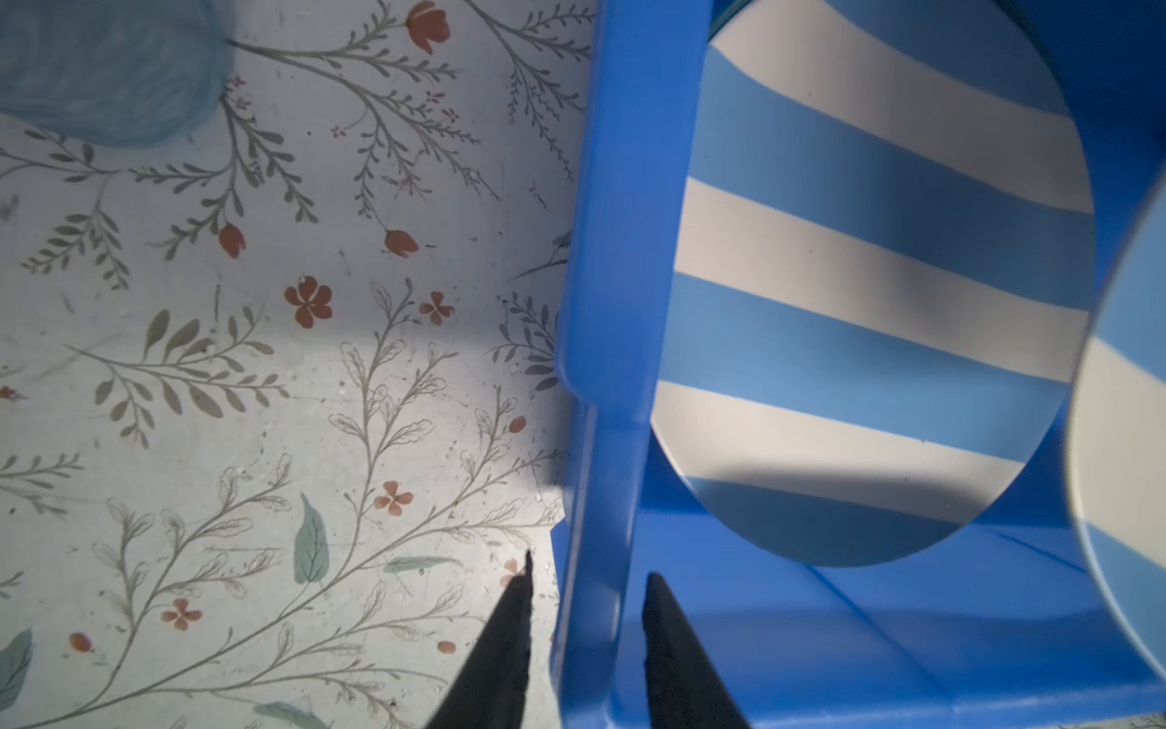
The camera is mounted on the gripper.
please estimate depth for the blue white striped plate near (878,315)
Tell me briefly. Somewhere near 155 mm.
